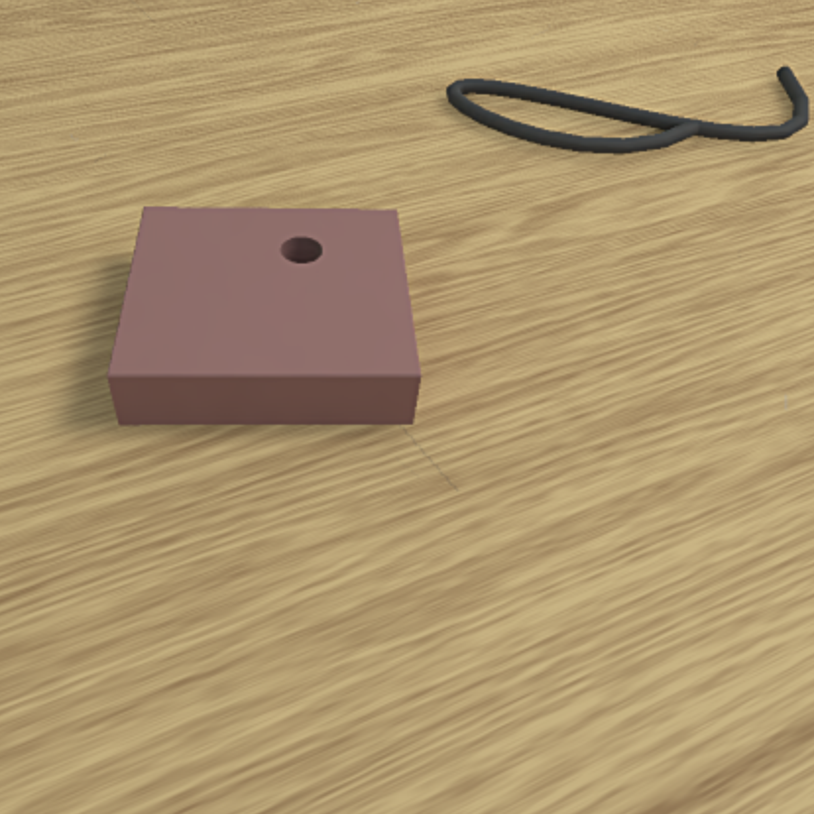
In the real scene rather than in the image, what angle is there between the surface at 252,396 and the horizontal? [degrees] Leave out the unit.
90

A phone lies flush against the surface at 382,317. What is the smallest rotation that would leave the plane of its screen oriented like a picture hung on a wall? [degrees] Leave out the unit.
90

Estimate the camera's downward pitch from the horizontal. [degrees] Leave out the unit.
49

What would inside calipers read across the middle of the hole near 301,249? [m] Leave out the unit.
0.014

